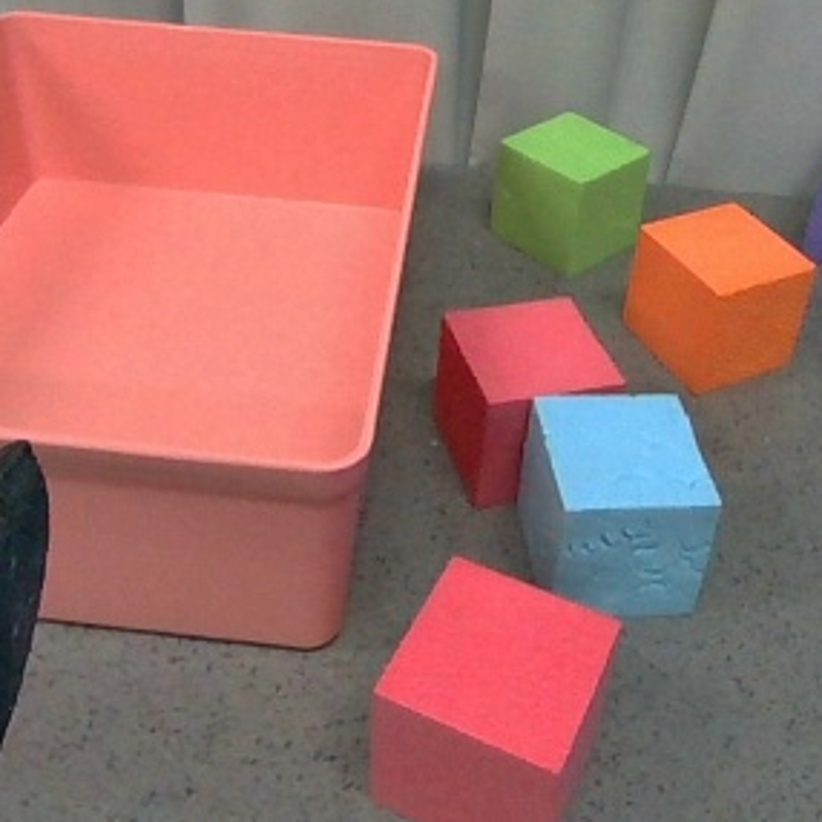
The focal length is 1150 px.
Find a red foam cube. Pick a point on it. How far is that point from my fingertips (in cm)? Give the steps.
Where the fingertips would meet: pixel (528, 486), depth ≈ 10.2 cm
Red foam cube: pixel (521, 392), depth ≈ 45.0 cm
Forward = object depth − fingertip depth = 45.0 − 10.2 = 34.8 cm
Right of the fingertips ≈ 3.2 cm
Down from the fingertips ≈ 2.6 cm
Total distance = √(forward² + right² + down²) = √(34.8² + 3.2² + 2.6²) = 35.0 cm
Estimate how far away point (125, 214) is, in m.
0.653
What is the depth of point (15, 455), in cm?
9.6
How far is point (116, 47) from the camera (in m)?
0.628
